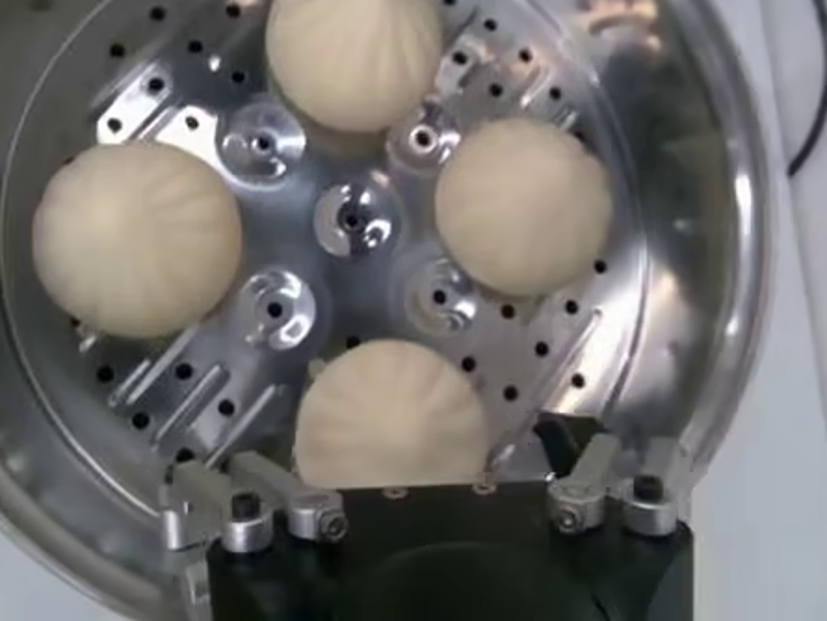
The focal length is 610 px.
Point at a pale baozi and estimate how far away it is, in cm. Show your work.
Pixel: (140, 216)
Edge pixels: (34, 239), (240, 239)
Span in the image = 240 - 34 = 206 px
Real span ≈ 7.0 cm
Depth = focal length * real span / span in the image = 610 * 7.0 / 206 = 20.7 cm
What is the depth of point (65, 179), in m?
0.21
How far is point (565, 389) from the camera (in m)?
0.27
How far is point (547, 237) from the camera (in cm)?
22.3
